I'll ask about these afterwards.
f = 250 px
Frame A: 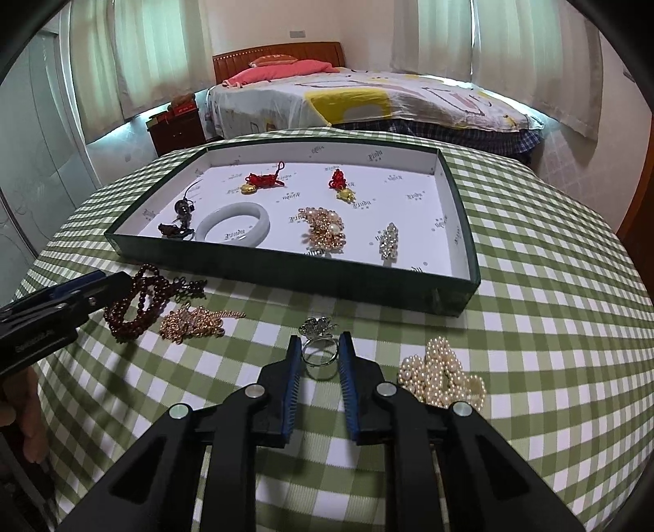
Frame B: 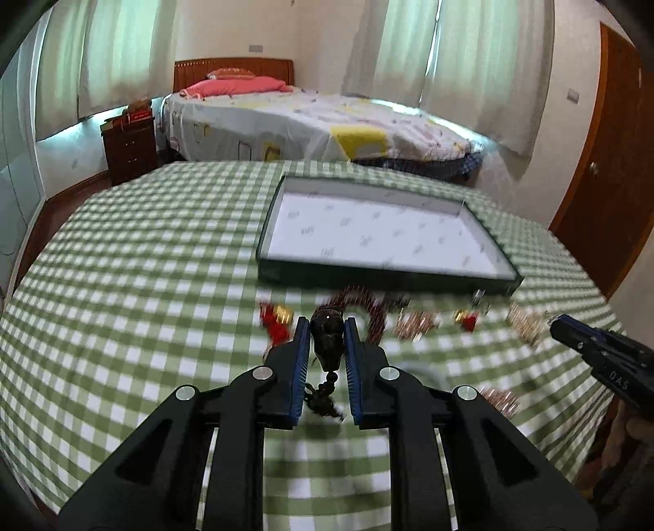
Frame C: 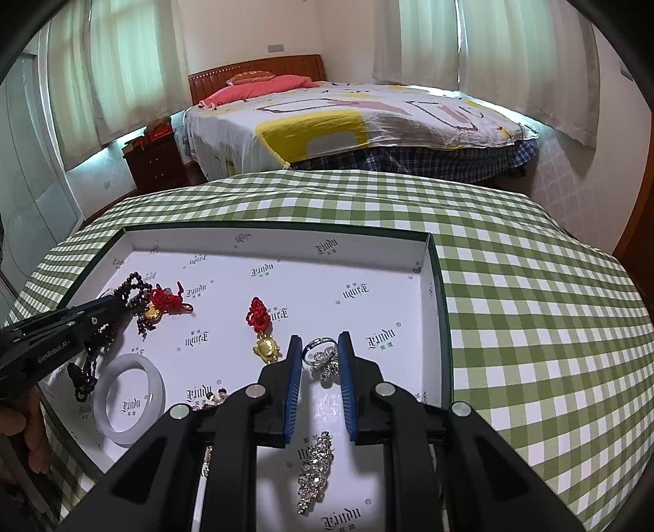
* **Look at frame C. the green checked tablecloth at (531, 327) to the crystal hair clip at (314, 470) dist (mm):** 180
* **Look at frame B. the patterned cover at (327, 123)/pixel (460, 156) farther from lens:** pixel (460, 156)
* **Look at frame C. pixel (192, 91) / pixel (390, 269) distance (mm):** 2414
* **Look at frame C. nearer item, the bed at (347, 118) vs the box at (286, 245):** box
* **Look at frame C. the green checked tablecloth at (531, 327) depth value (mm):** 138
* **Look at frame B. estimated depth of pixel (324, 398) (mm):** 125
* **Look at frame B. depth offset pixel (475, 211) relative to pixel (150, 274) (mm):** 245
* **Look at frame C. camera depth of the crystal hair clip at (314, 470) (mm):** 93
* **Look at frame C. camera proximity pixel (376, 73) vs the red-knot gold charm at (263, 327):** red-knot gold charm at (263, 327)
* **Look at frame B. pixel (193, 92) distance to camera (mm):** 1446
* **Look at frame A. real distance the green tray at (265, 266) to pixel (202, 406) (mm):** 92
